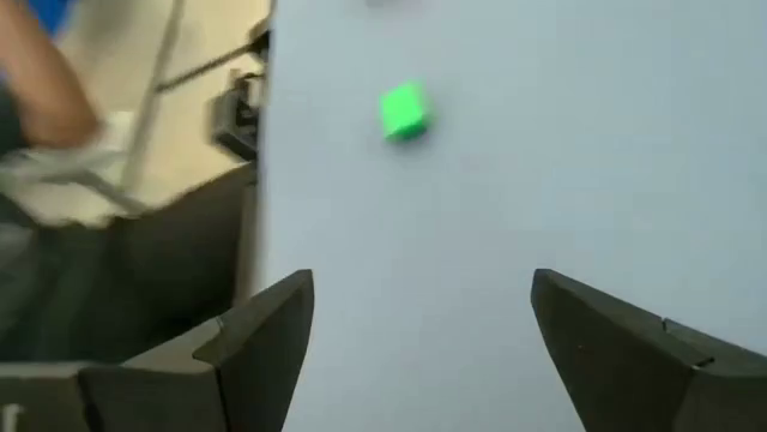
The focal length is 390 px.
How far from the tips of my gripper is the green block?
208 millimetres
